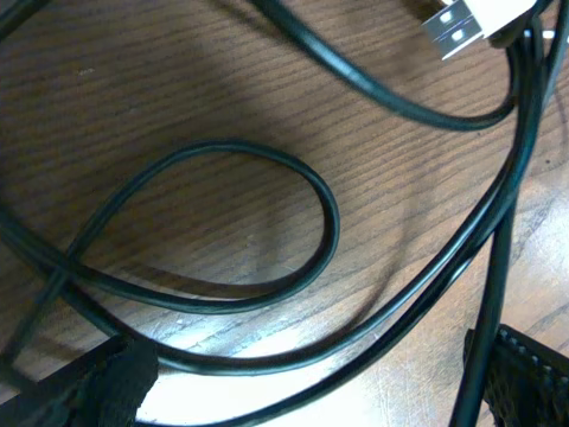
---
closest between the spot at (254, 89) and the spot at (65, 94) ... the spot at (65, 94)
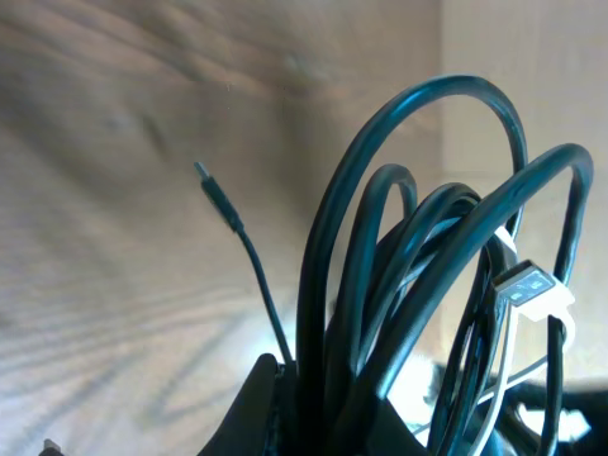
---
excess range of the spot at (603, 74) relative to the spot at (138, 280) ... 41.9 centimeters
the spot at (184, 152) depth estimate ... 29.2 centimeters
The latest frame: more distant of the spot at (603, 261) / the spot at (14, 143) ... the spot at (603, 261)
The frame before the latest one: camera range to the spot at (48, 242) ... 12.2 centimeters
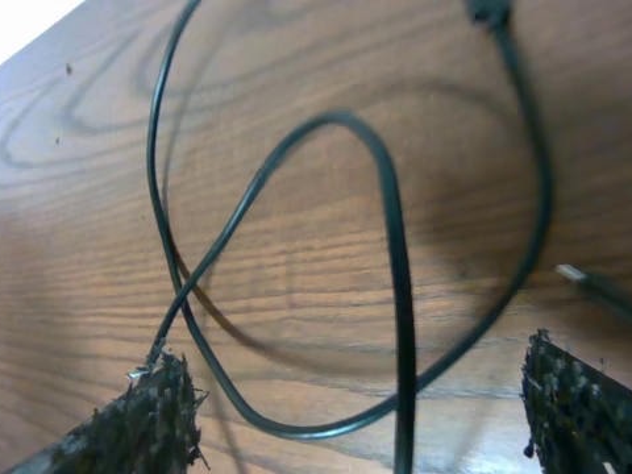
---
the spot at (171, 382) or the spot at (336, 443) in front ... the spot at (171, 382)
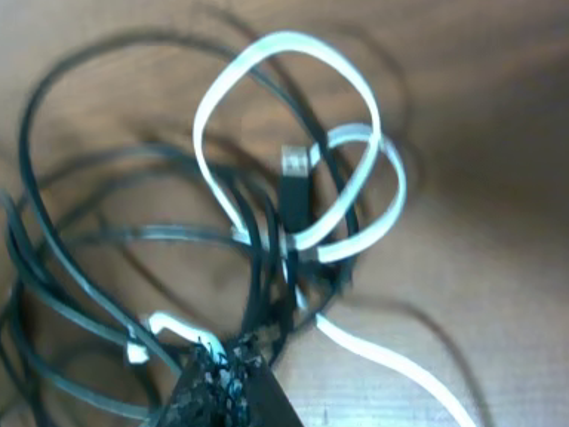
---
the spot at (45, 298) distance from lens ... 27.2 centimeters
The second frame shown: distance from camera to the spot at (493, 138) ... 79.5 centimeters
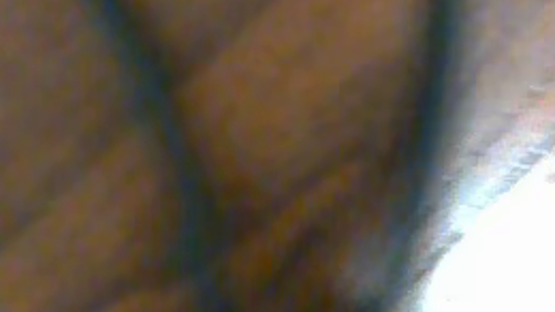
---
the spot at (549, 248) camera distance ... 9.2 centimeters
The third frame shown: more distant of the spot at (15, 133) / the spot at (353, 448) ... the spot at (15, 133)
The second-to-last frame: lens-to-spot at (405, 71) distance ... 22.8 centimeters
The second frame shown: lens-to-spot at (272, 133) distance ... 37.5 centimeters
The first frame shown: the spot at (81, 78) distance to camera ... 12.5 centimeters
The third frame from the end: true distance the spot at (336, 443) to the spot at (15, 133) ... 40.0 centimeters
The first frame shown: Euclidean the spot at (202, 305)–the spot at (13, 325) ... 5.5 centimeters
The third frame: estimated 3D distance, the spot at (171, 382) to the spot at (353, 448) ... 10.5 centimeters
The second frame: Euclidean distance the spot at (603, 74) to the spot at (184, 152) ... 74.1 centimeters
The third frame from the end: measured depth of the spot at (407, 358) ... 16.1 centimeters
